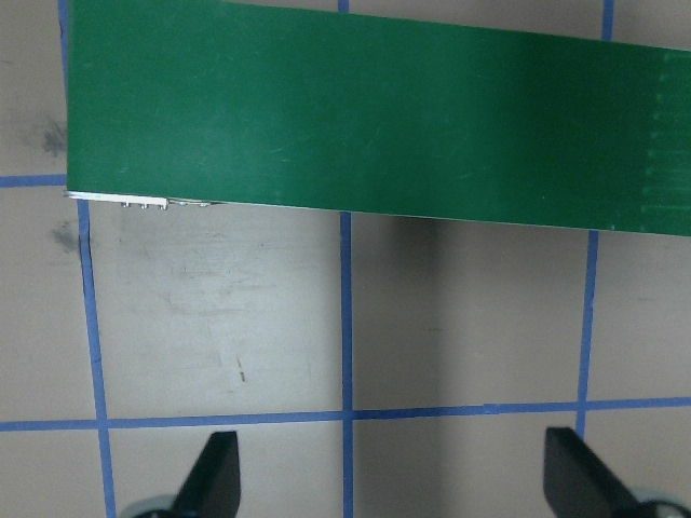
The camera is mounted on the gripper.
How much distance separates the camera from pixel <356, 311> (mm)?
488 mm
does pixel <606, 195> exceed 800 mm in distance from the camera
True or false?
False
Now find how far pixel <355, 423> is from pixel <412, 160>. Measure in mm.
271 mm
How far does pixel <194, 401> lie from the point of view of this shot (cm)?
49.3 cm
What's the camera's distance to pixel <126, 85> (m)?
0.379 m
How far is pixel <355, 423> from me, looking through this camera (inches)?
19.9 in
